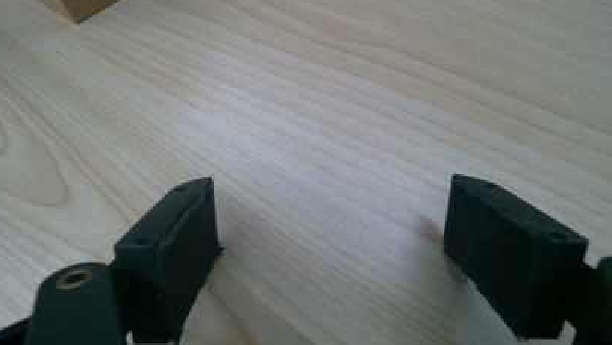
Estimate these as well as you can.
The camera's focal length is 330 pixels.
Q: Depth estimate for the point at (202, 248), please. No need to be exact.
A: 0.08 meters
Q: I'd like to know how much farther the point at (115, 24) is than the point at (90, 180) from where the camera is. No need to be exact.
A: 0.04 meters
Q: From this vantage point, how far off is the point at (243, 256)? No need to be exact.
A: 0.10 meters
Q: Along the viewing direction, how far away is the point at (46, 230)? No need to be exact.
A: 0.11 meters
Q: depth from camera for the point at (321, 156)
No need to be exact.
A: 0.12 meters
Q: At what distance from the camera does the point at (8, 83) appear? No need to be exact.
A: 0.14 meters
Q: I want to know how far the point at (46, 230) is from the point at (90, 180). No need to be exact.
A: 0.02 meters
